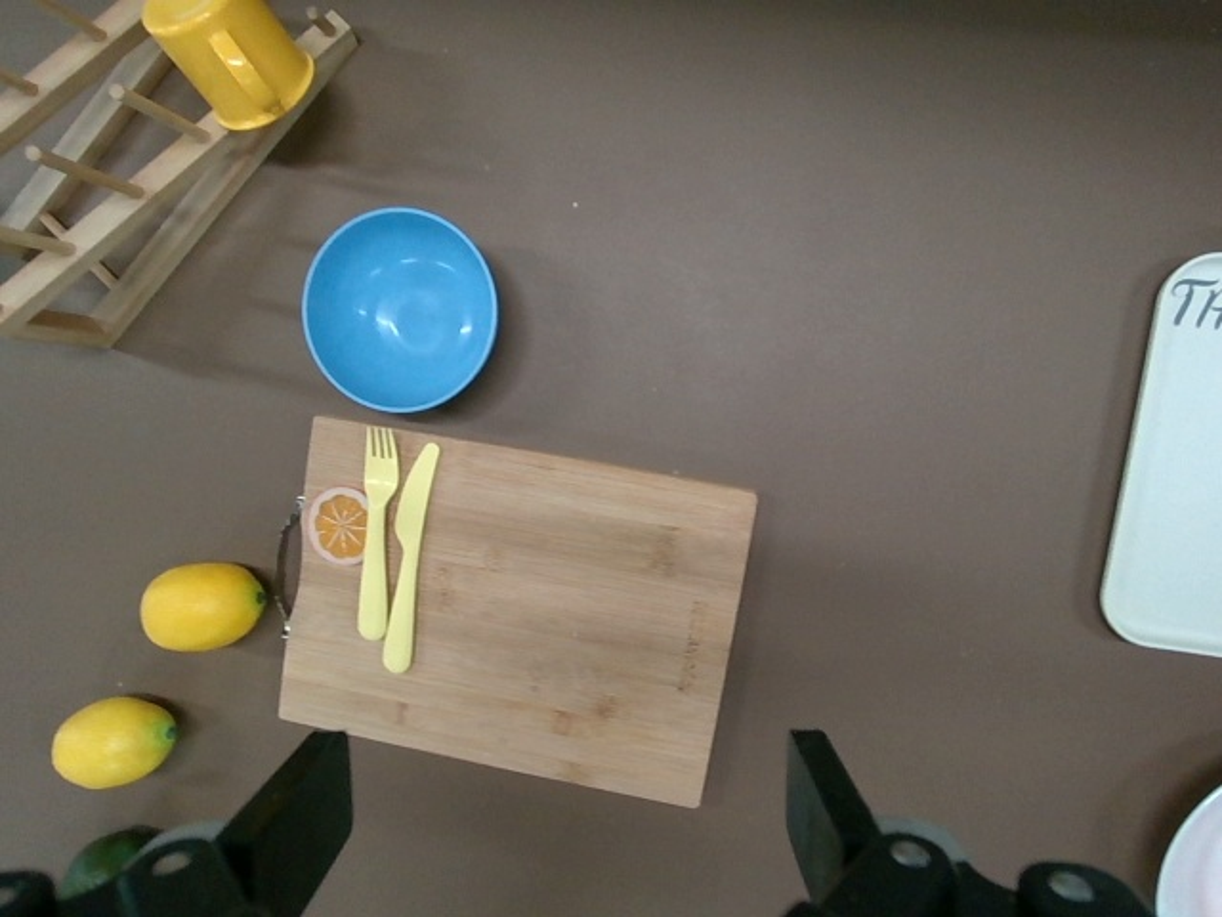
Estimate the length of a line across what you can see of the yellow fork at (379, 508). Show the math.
Real span ≈ 15.8 cm
Edges: (373, 639), (383, 429)
Span in pixels = sqrt((383 - 373)^2 + (639 - 429)^2) = 210 px
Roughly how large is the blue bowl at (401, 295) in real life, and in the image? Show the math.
Real span ≈ 13.4 cm
Edges: (329, 239), (471, 381)
Span in pixels = sqrt((471 - 329)^2 + (381 - 239)^2) = 201 px
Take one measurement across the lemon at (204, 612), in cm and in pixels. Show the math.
Real span ≈ 6.2 cm
Edges: (204, 564), (204, 650)
Span in pixels = 650 - 564 = 86 px
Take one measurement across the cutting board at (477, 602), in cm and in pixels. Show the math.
Real span ≈ 32.4 cm
Edges: (302, 569), (728, 650)
Span in pixels = sqrt((728 - 302)^2 + (650 - 569)^2) = 434 px
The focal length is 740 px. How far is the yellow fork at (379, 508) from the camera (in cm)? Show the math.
Distance from the camera = focal length * real span / span in pixels = 740 * 15.8 / 210 = 55.7 cm
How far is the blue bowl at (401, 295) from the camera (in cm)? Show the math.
Distance from the camera = focal length * real span / span in pixels = 740 * 13.4 / 201 = 49.3 cm
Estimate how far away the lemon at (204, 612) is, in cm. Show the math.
Distance from the camera = focal length * real span / span in pixels = 740 * 6.2 / 86 = 53.3 cm
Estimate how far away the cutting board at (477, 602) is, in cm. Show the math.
Distance from the camera = focal length * real span / span in pixels = 740 * 32.4 / 434 = 55.2 cm
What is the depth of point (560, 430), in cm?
54.6
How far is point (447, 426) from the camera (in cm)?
55.5
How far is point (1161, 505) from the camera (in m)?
0.505
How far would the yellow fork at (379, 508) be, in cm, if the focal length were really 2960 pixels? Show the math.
Distance from the camera = focal length * real span / span in pixels = 2960 * 15.8 / 210 = 222.7 cm
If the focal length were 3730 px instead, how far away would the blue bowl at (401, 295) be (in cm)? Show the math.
Distance from the camera = focal length * real span / span in pixels = 3730 * 13.4 / 201 = 248.7 cm
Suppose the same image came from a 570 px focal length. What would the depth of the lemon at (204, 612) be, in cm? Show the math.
Distance from the camera = focal length * real span / span in pixels = 570 * 6.2 / 86 = 41.1 cm
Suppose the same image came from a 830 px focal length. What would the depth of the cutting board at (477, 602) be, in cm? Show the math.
Distance from the camera = focal length * real span / span in pixels = 830 * 32.4 / 434 = 62.0 cm
